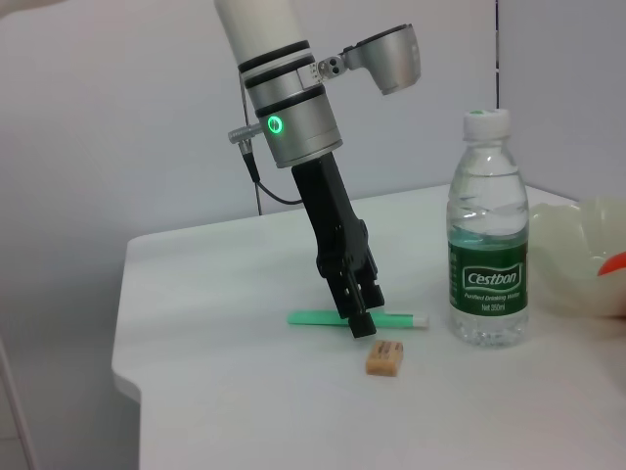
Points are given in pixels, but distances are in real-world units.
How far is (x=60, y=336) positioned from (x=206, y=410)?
556mm

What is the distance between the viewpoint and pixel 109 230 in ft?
2.81

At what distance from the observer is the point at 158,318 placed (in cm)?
57.3

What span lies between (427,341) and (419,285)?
11.7 centimetres

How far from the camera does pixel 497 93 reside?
95.1cm

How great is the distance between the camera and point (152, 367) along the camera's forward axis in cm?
48.3

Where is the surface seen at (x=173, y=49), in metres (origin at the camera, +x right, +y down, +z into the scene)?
(-0.197, -0.253, 0.807)

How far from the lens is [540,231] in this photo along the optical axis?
1.917ft

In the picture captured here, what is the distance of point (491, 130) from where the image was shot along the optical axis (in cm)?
42.1

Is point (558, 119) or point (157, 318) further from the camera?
point (558, 119)

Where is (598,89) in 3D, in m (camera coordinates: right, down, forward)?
(0.345, -0.181, 0.740)

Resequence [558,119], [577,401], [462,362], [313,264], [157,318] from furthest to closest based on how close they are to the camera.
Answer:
[558,119] > [313,264] > [157,318] > [462,362] > [577,401]

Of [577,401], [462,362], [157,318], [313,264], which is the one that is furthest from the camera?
[313,264]

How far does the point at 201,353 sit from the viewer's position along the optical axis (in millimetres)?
496

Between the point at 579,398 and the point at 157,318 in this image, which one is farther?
the point at 157,318

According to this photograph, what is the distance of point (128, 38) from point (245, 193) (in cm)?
26.3

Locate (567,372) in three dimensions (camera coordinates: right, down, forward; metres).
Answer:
(0.176, 0.096, 0.423)

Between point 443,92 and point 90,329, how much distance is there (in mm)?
648

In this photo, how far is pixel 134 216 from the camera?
85.9 cm

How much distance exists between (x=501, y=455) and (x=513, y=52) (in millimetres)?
705

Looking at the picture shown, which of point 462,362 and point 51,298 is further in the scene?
point 51,298

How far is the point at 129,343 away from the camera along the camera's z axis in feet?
1.73

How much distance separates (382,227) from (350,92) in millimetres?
231
